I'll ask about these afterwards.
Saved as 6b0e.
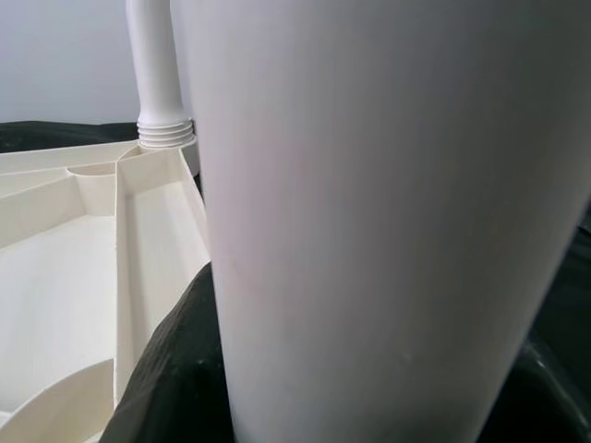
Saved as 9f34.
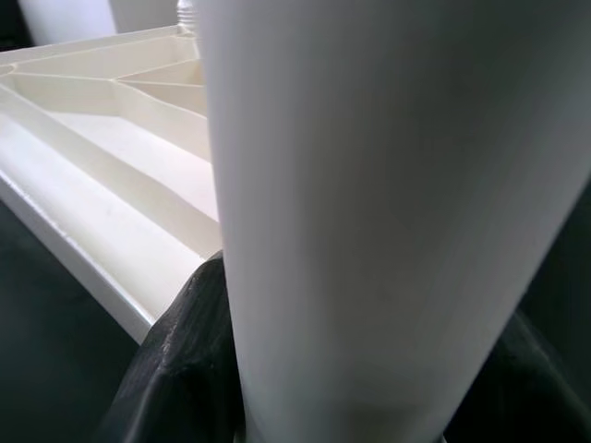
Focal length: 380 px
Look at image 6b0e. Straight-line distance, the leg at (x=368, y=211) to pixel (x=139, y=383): 0.043 metres.
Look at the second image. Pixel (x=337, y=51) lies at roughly 0.042 metres from the camera.
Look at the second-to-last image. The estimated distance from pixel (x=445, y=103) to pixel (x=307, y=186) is 0.018 metres.
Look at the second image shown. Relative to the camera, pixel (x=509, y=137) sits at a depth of 0.045 metres.
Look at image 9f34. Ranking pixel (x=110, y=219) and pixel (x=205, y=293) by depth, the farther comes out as pixel (x=110, y=219).
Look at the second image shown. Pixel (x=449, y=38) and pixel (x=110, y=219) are 0.185 metres apart.
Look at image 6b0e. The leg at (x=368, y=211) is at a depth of 0.046 metres.
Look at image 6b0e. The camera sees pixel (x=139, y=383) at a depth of 0.057 metres.
